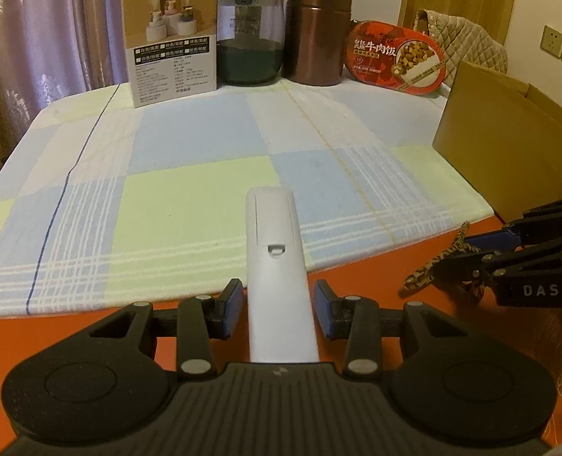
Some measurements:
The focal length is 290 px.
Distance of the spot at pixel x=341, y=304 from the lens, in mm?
111 mm.
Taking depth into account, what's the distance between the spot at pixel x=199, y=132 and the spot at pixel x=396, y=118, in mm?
286 mm.
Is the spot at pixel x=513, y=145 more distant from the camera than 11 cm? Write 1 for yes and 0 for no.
1
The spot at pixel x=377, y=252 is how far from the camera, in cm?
21.5 cm.
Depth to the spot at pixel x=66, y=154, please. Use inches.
10.7 in.
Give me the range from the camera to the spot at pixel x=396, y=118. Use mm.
384 mm.
